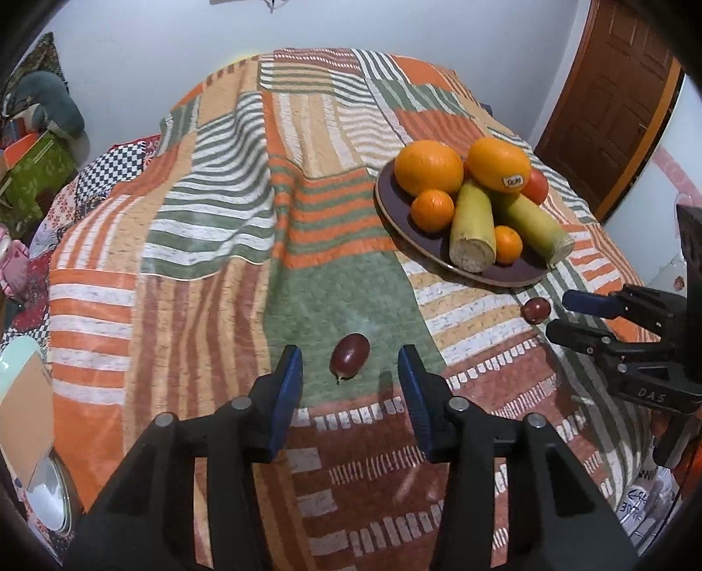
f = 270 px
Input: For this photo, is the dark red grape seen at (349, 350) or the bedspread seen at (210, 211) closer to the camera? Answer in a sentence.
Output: Depth-wise, of the dark red grape seen at (349, 350) and the bedspread seen at (210, 211), the nearer is the dark red grape.
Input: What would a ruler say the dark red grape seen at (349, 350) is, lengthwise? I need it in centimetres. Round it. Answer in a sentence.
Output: Measured along its longest side, the dark red grape seen at (349, 350) is about 3 centimetres.
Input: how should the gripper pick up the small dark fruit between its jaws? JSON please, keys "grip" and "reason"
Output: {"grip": "close slowly on both sides with light force", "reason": "it's small and could squash or roll away"}
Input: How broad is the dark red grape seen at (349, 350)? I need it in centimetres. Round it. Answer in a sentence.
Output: The true width of the dark red grape seen at (349, 350) is 2 centimetres.
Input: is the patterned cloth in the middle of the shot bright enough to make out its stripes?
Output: Yes, it's lit well enough that the stripes show clearly.
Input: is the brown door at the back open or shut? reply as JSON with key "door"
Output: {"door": "shut"}
